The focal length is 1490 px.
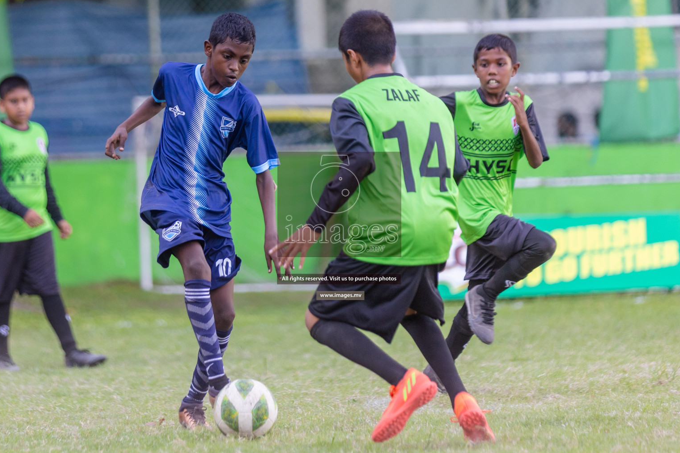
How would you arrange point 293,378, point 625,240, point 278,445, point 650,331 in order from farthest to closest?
1. point 625,240
2. point 650,331
3. point 293,378
4. point 278,445

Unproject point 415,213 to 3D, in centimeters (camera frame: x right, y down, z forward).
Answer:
(33, -6, 640)

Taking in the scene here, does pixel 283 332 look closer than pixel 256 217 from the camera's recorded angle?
Yes

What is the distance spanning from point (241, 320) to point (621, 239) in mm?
4841

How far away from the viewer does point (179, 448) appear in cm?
653

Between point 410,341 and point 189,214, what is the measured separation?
6359mm

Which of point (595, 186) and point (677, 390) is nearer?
point (677, 390)

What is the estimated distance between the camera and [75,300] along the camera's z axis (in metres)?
19.9

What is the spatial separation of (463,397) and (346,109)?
1.36m

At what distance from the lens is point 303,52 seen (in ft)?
70.9

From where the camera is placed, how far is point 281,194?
834 inches

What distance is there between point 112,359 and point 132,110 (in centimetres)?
1085

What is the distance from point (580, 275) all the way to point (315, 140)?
5549mm

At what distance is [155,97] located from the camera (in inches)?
321

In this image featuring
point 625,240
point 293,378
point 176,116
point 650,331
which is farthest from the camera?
point 625,240

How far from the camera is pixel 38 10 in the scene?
2403cm

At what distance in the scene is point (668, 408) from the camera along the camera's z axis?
763 centimetres

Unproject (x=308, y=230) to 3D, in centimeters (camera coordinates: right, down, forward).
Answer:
(-13, 2, 627)

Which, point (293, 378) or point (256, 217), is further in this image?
point (256, 217)

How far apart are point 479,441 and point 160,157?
8.10 ft

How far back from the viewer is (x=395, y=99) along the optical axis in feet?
21.5

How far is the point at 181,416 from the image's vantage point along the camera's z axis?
24.7 ft

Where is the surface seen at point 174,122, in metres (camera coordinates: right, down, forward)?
(-0.87, -0.54, 7.79)
